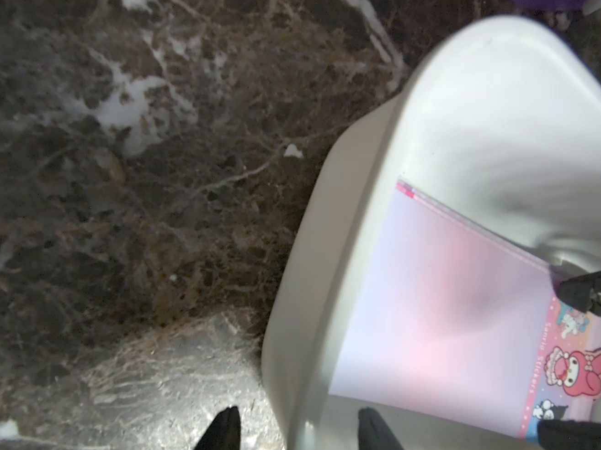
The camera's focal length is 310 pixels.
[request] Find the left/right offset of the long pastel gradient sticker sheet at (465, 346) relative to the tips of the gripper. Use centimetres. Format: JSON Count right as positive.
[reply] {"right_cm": 9.3}
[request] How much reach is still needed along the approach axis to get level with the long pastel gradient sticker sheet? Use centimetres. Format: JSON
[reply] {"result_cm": 6.1}
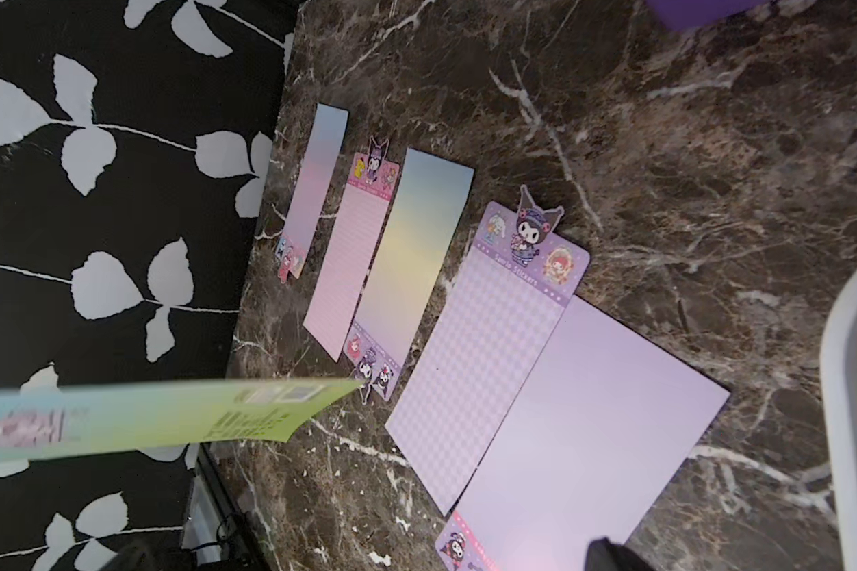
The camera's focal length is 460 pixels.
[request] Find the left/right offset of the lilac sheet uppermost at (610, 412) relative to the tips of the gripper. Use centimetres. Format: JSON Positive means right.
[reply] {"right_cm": 13.6}
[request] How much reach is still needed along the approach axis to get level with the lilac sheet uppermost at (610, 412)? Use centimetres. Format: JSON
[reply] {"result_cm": 14.6}
